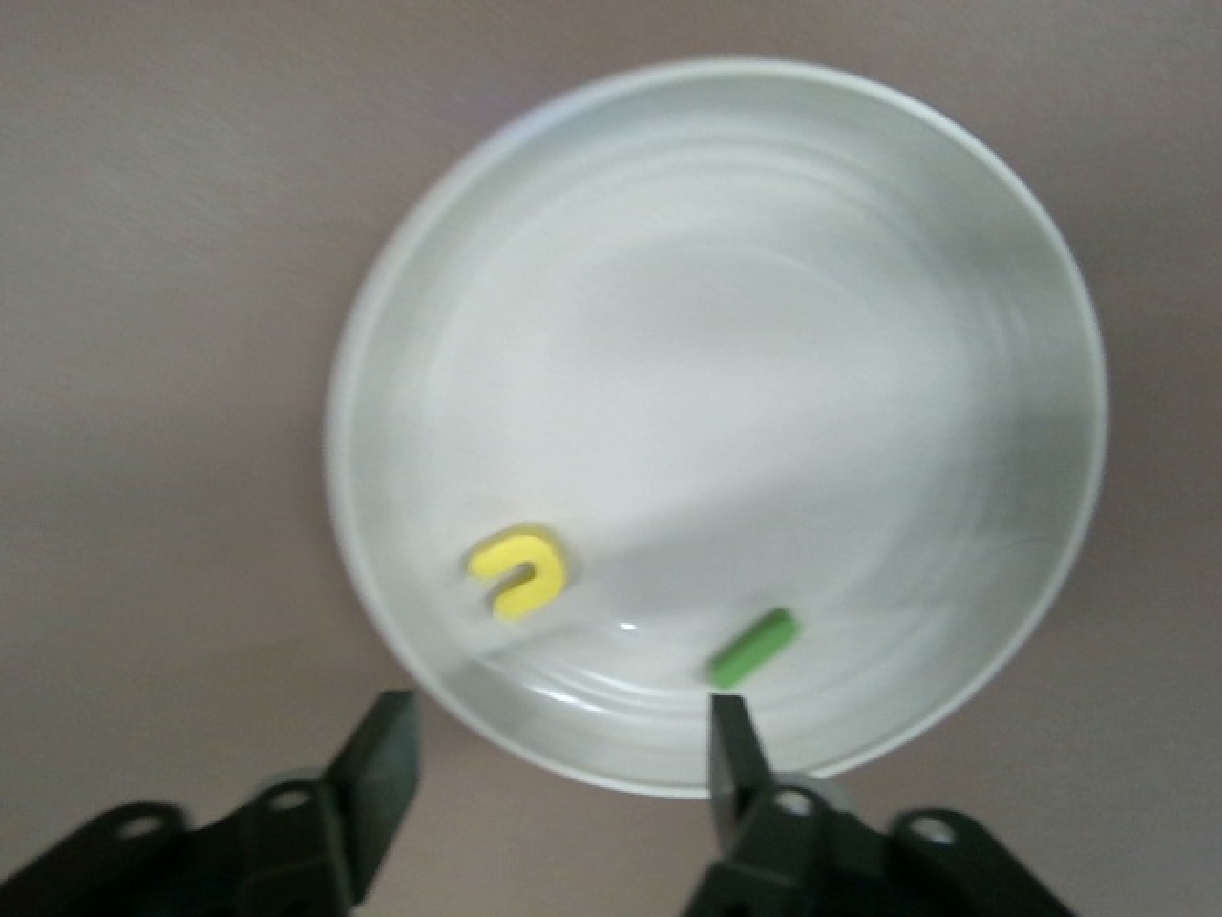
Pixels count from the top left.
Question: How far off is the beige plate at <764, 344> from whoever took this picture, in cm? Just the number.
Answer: 19.9

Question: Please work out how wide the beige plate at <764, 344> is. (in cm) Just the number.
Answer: 19.5

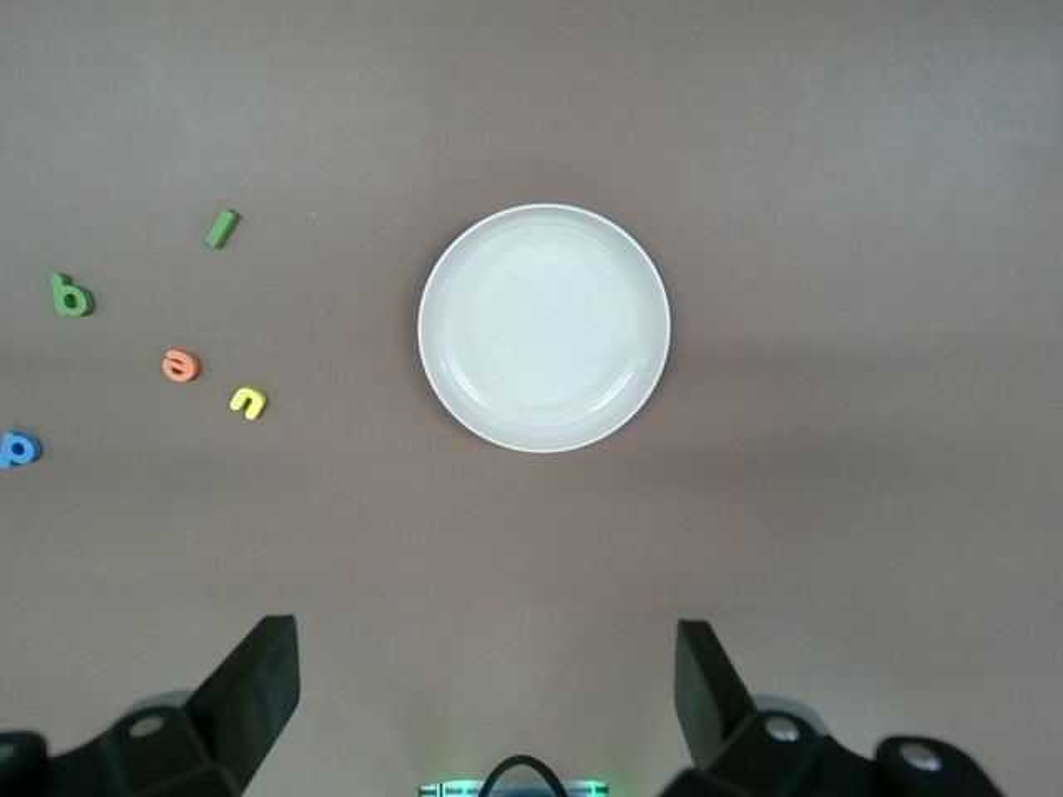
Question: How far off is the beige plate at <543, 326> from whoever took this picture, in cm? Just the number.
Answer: 52.2

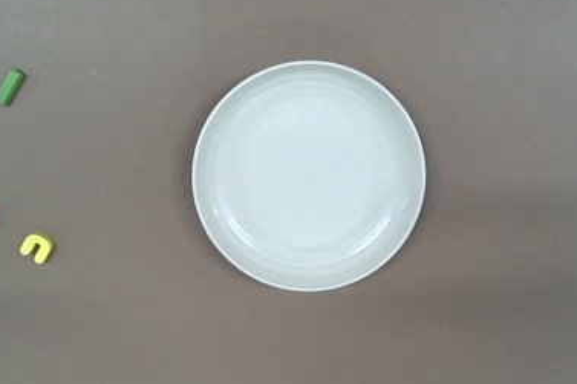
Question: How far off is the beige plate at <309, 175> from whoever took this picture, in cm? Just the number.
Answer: 52.0

